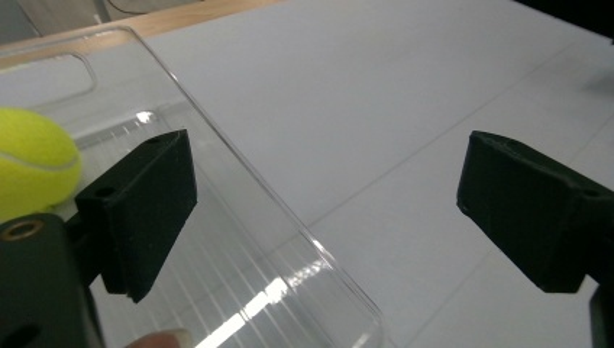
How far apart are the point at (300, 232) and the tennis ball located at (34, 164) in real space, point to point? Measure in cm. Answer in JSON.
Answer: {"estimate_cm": 15.7}
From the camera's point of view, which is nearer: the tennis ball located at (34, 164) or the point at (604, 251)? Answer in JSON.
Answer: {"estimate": "point at (604, 251)"}
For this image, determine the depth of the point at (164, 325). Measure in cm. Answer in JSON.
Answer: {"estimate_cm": 16.3}
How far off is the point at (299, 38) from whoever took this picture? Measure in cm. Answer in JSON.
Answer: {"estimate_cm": 38.0}
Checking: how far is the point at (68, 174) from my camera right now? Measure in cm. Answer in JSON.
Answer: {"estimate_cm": 18.7}
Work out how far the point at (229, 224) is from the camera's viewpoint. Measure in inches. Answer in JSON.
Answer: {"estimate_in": 8.1}
